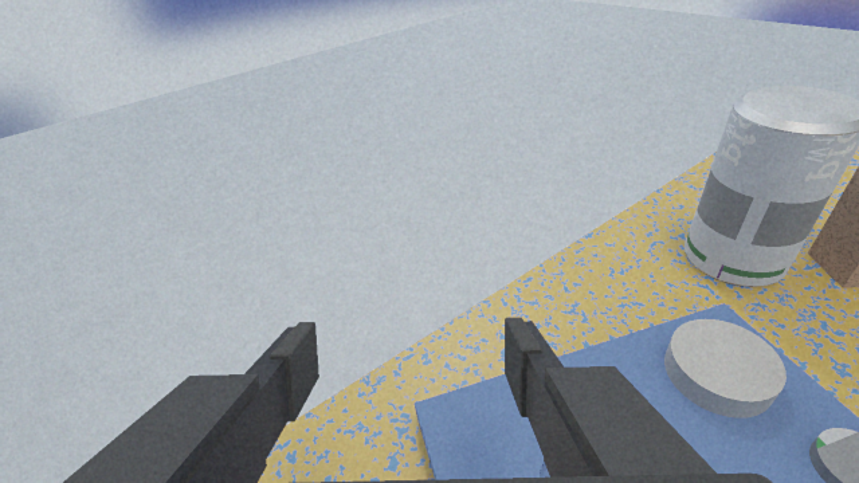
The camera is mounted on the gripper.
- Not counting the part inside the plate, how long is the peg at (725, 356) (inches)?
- approx. 0.6 inches
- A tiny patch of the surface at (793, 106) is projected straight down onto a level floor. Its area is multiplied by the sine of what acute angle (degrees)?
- approx. 90 degrees
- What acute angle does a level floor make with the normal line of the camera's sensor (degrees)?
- approx. 38 degrees
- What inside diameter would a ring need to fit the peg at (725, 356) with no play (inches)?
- approx. 2.0 inches
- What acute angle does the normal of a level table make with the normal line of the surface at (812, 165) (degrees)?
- approx. 90 degrees
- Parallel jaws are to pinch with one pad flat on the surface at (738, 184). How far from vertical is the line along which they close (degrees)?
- approx. 90 degrees
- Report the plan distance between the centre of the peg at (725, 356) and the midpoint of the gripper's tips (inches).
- approx. 6.4 inches
